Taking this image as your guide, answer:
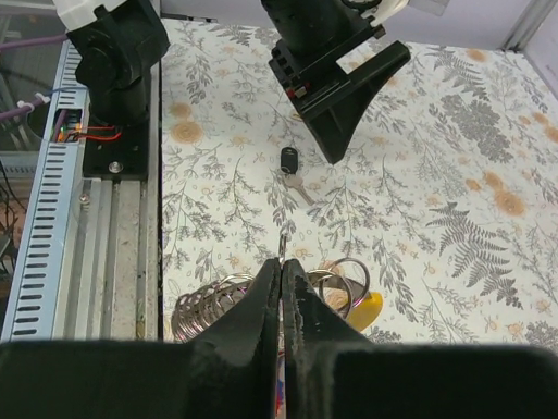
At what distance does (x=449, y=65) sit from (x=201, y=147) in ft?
1.638

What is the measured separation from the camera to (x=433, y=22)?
2.745ft

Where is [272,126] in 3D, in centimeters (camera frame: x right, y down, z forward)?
(-0.9, -11.2, 58.0)

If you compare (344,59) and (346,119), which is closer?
(346,119)

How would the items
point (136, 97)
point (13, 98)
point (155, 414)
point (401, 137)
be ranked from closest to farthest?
point (155, 414)
point (136, 97)
point (13, 98)
point (401, 137)

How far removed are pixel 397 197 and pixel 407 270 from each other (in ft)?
0.349

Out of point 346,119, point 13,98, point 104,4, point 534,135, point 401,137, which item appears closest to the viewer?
point 346,119

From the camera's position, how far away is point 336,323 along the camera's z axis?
0.289 feet

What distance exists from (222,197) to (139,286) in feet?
0.455

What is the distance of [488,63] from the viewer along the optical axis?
79.6 cm

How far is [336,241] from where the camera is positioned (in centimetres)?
49.1

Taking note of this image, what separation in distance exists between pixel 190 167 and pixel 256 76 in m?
0.203

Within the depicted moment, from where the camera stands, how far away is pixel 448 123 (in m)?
0.663

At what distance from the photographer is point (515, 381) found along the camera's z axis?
32 millimetres

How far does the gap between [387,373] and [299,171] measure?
1.688 feet

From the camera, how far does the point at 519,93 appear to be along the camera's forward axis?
0.756 metres

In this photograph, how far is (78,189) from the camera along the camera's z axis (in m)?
0.465

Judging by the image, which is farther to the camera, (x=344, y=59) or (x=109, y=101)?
(x=344, y=59)

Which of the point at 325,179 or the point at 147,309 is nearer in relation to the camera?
the point at 147,309

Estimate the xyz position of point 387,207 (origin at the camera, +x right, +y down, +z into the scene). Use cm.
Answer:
(13.7, -0.3, 53.7)

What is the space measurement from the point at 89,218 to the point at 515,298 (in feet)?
1.604

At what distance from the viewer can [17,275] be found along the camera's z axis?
39.9 centimetres

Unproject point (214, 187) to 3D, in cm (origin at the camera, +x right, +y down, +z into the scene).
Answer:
(-7.5, -2.5, 50.2)
